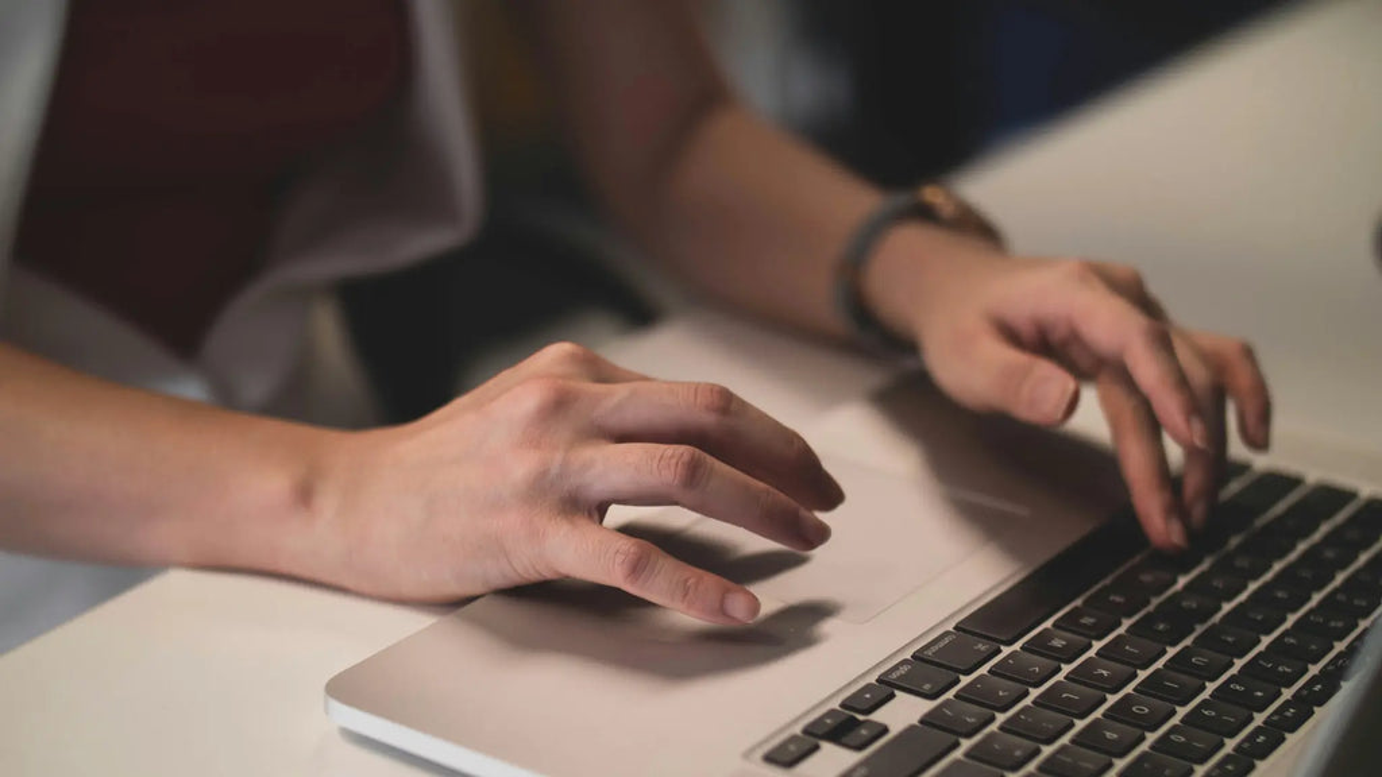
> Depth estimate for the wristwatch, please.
903 mm
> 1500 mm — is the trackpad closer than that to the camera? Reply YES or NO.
YES
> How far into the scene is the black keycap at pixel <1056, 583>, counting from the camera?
695 mm
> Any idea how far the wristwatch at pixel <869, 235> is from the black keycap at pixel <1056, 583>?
244 mm
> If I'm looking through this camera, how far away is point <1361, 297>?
931 mm
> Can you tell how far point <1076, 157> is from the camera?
1095 mm
